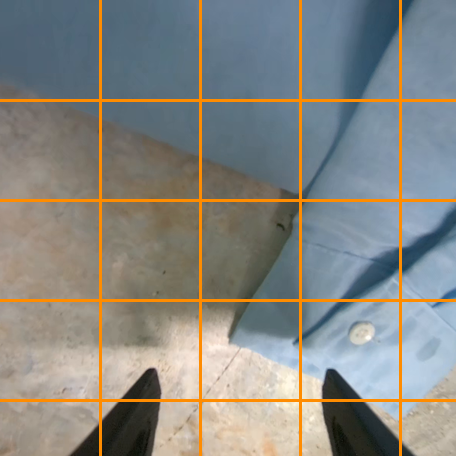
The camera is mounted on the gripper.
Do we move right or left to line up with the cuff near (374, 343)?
Right
